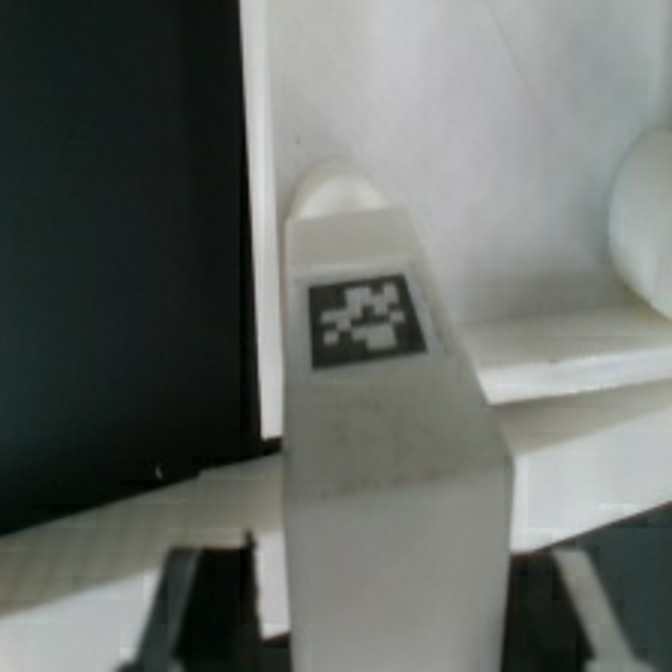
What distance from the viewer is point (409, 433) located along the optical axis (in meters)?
0.067

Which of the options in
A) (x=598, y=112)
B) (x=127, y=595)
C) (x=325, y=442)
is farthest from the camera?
(x=598, y=112)

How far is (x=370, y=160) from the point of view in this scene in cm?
15.4

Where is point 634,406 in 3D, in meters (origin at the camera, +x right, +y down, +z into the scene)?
(0.094, 0.014, 0.153)

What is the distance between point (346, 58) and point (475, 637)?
0.110 metres

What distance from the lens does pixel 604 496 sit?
15.5 cm

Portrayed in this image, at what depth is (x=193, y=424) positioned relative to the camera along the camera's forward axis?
0.534ft

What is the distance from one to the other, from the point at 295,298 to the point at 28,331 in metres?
0.108

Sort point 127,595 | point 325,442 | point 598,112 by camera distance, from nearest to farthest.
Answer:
point 325,442 → point 127,595 → point 598,112

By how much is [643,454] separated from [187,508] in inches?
5.87

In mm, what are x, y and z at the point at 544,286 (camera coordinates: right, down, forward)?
(72, -9, 169)

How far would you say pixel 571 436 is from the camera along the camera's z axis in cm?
15.1

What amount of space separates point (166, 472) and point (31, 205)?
0.063 m

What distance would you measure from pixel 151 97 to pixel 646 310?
176mm

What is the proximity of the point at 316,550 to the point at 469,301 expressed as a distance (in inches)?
4.58

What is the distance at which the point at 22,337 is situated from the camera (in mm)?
151

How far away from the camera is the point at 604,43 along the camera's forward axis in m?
0.158

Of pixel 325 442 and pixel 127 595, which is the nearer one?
pixel 325 442

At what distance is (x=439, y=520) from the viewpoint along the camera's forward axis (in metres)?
0.064

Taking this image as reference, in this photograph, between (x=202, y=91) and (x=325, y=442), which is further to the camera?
(x=202, y=91)

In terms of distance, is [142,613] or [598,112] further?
[598,112]

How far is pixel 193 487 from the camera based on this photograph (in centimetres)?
16.2

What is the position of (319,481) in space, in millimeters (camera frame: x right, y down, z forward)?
(-3, 11, 62)
